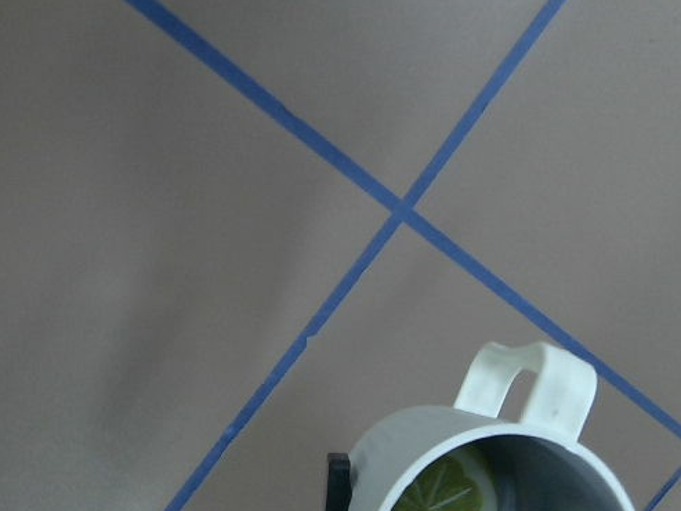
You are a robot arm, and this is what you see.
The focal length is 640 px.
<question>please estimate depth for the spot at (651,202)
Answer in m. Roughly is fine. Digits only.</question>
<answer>0.47</answer>
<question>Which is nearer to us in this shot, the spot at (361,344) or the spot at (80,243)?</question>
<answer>spot at (80,243)</answer>
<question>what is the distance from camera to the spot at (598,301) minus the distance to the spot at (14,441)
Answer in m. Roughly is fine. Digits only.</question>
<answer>0.11</answer>
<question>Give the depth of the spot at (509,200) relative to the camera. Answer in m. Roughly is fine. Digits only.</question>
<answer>0.44</answer>
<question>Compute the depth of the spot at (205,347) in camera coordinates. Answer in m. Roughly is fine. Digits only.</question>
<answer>0.40</answer>
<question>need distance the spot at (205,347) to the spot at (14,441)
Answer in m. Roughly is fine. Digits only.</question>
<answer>0.13</answer>
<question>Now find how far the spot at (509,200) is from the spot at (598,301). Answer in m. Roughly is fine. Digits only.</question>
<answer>0.12</answer>
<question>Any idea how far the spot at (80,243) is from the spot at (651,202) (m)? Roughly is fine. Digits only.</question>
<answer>0.39</answer>
